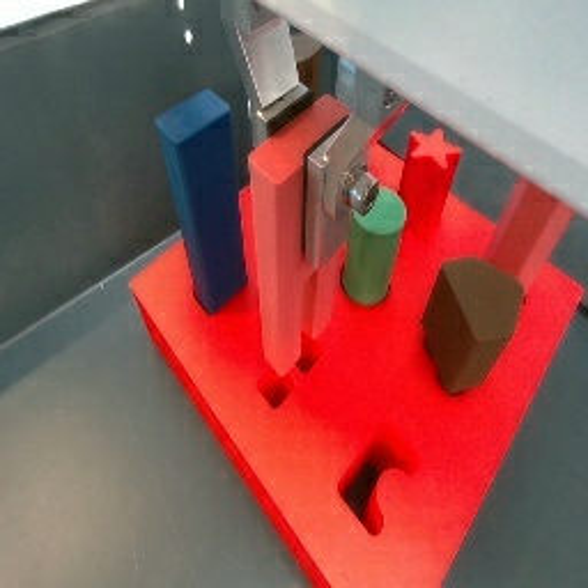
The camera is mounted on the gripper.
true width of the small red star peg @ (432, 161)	3.4 centimeters.
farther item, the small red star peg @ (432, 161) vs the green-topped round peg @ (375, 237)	The small red star peg.
